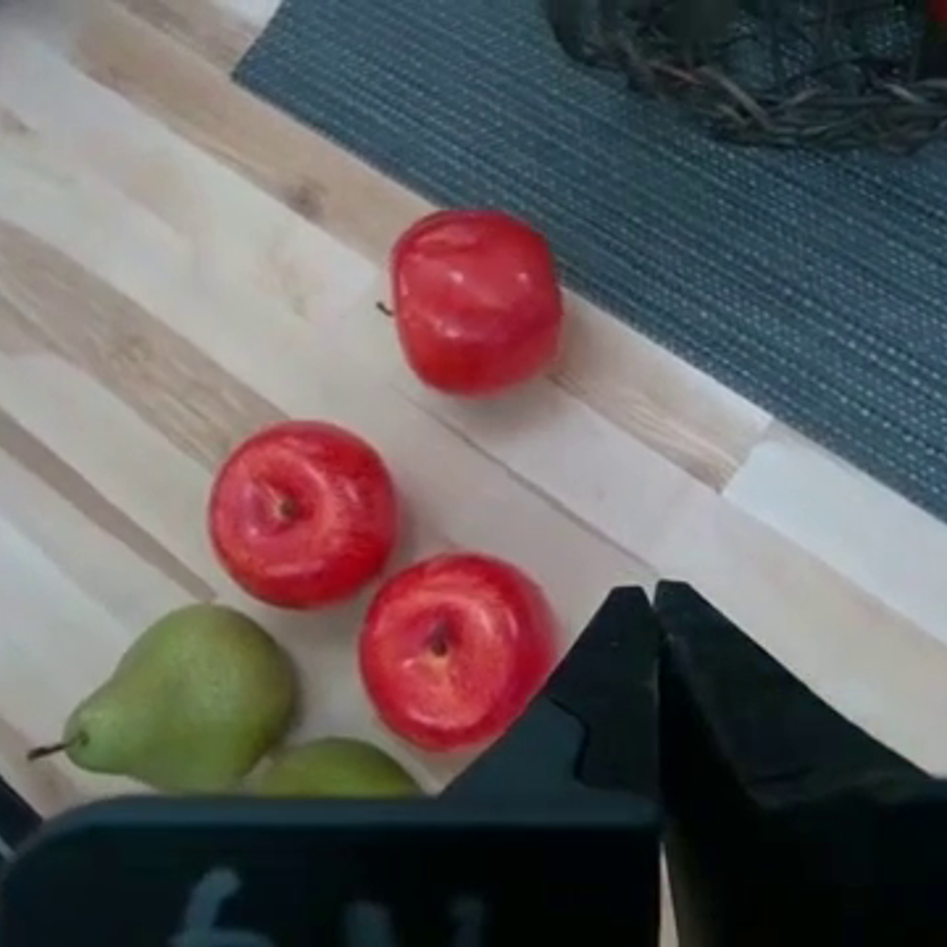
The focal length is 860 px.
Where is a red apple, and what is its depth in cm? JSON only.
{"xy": [303, 490], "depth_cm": 35.0}
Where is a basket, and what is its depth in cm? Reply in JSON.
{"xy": [795, 74], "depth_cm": 40.4}
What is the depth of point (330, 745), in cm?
36.3
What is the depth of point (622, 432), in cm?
39.8
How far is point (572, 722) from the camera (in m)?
0.069
